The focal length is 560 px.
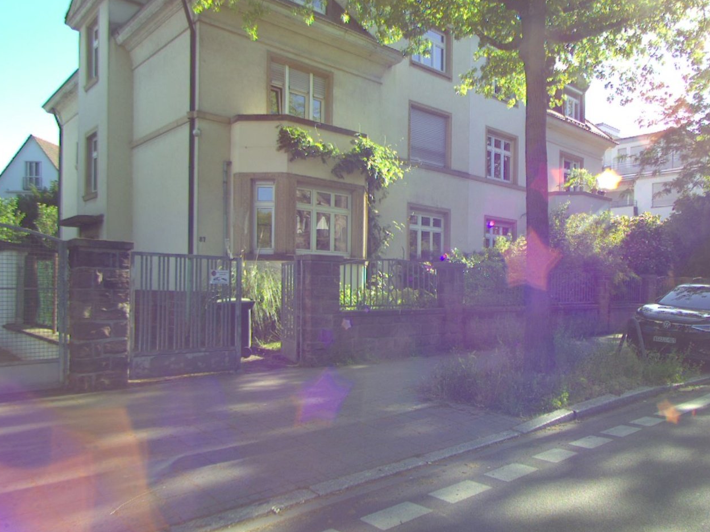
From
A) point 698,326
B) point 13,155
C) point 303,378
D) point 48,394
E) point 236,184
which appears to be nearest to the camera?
point 48,394

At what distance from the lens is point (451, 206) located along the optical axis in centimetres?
1916

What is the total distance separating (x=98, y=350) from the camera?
713cm

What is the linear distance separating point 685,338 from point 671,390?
8.03ft

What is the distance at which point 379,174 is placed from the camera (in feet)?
50.5

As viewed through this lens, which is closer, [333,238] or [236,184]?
[236,184]

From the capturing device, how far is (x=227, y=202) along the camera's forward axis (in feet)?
45.4

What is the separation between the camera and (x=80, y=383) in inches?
276

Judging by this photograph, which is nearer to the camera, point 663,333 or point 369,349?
point 369,349

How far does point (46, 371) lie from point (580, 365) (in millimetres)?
7043

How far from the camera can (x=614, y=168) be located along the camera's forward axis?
4129 centimetres

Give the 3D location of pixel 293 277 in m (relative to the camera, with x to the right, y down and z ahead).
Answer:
(-1.05, 0.19, 9.76)

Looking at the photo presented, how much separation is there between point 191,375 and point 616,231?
827 inches

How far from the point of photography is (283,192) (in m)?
13.5

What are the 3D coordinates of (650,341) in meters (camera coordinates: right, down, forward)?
(5.03, 1.23, 9.29)

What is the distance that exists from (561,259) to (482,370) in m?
7.37

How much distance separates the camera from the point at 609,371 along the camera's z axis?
316 inches

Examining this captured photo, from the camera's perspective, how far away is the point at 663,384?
8.24 m

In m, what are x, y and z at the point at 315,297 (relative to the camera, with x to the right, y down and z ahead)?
(-0.63, 0.51, 9.33)

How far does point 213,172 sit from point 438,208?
26.4 feet

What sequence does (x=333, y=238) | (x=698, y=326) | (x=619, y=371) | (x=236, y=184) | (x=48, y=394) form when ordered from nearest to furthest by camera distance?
(x=48, y=394)
(x=619, y=371)
(x=698, y=326)
(x=236, y=184)
(x=333, y=238)

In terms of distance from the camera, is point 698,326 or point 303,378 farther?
point 698,326

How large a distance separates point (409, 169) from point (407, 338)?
8.50m
